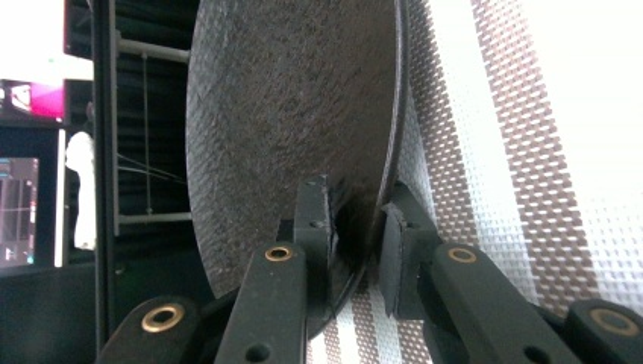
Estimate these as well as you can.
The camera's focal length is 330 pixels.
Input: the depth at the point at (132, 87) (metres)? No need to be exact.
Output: The point at (132, 87) sits about 1.57m away.
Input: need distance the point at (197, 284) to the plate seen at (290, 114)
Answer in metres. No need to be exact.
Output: Around 1.16m.
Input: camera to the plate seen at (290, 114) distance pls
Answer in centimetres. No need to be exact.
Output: About 14cm from the camera.
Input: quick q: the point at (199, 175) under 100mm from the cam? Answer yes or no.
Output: no
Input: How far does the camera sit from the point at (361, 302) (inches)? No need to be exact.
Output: Estimated at 5in.
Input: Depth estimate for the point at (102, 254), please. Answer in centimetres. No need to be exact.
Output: That's 77cm.
